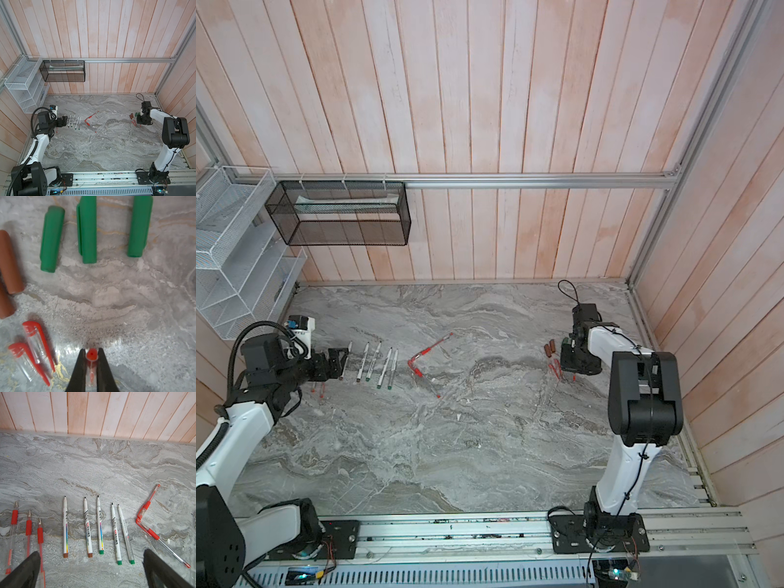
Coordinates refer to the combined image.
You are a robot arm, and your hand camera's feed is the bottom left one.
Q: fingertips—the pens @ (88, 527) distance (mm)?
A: 160
